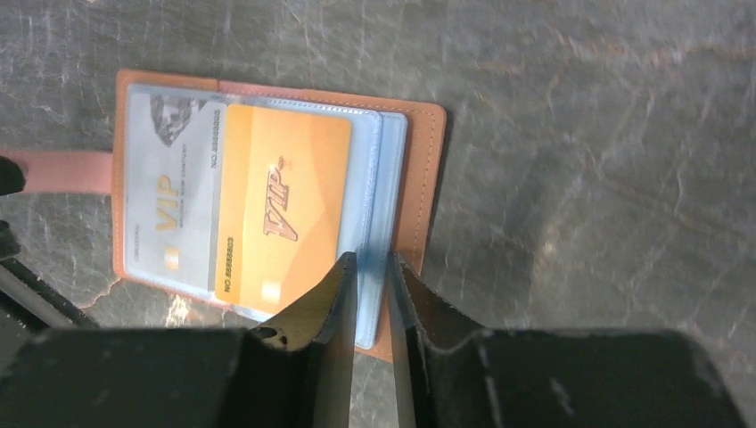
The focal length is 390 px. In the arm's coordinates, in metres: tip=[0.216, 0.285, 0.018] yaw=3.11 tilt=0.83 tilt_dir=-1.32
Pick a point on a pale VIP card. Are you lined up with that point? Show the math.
Pale VIP card: at (174, 120)
Spot straight below the gripper: (375, 258)
Error right in the image ≈ -0.093 m
Error up in the image ≈ 0.057 m
Image right, in the arm's axes = (cos(yaw), sin(yaw)) = (cos(3.11), sin(3.11)) = (-1.000, 0.032)
Image up, in the arm's axes = (-sin(yaw), cos(yaw)) = (-0.032, -1.000)
Move = error right × image right + error up × image up = -0.093 × (-1.000, 0.032) + 0.057 × (-0.032, -1.000) = (0.091, -0.060) m
Target = tip + move = (0.216, 0.285) + (0.091, -0.060) = (0.307, 0.225) m
Distance to move = √(0.091² + (-0.060)²) = 0.109 m
Lined up (within 0.02 m)? 0.109 ≥ 0.02, so no
